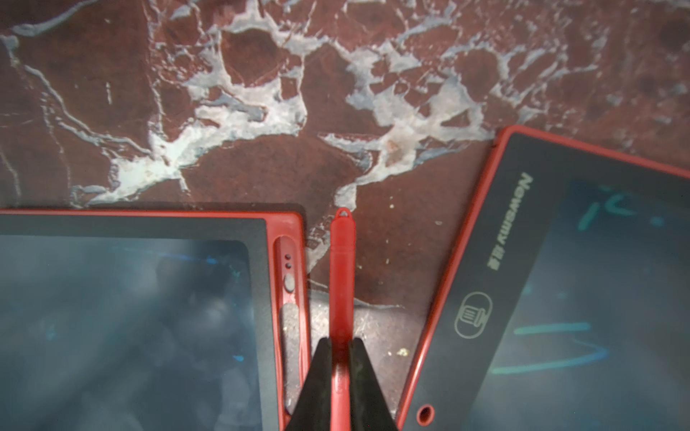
To face the red-framed dark-screened writing tablet at 597,284 head-on, the hand should translate 0.10 metres right and 0.02 metres up.
The left/right displacement of the round bin icon at 473,315 relative to the tool tip is 0.06 metres right.
Seen from the camera, the round bin icon at 473,315 lies at a depth of 0.10 metres.
